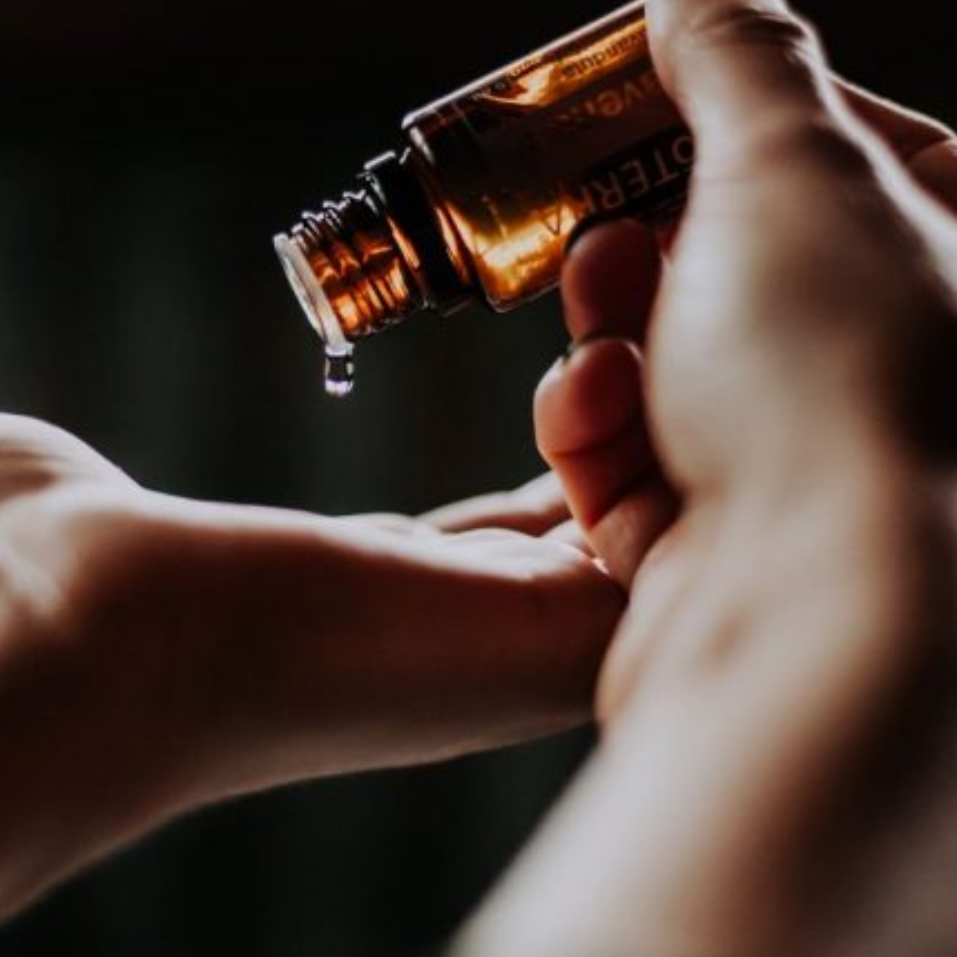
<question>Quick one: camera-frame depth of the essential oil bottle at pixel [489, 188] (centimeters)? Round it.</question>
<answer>32cm</answer>
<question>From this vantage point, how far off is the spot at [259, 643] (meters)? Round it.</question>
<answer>0.32m</answer>
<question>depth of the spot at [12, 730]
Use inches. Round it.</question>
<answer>11in</answer>
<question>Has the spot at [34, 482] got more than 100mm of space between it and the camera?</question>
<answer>yes</answer>
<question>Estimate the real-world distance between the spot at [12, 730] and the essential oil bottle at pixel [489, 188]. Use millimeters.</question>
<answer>96mm</answer>
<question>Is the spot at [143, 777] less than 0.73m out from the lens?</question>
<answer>yes</answer>
